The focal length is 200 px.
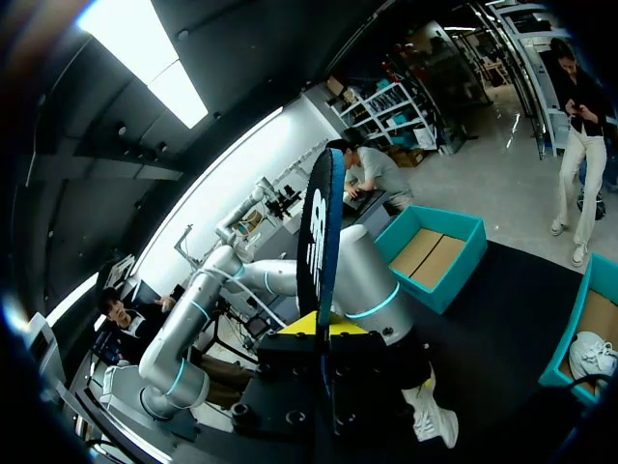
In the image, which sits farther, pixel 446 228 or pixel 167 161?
pixel 167 161

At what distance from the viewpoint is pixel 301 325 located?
0.097 meters

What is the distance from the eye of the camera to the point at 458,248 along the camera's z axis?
25.26 inches

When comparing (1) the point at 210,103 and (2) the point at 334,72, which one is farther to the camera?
(2) the point at 334,72

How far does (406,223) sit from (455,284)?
0.385 meters

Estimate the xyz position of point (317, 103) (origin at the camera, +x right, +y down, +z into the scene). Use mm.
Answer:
(-174, -3313, 4236)

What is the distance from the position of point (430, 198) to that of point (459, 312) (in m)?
2.143

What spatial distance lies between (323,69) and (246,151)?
107.45 inches

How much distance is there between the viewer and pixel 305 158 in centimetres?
387.7

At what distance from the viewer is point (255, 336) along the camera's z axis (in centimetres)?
183.3

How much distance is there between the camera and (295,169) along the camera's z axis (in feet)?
13.107

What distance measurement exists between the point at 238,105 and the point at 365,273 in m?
5.098

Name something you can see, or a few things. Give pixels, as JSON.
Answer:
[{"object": "insole", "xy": [316, 227]}]

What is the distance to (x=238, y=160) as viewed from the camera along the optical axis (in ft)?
13.492

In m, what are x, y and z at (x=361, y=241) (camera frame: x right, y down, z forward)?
(0.050, 0.004, 0.269)

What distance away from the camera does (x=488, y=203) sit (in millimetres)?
1530

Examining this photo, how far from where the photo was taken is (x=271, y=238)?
8.368 ft

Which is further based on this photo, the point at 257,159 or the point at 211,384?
the point at 257,159
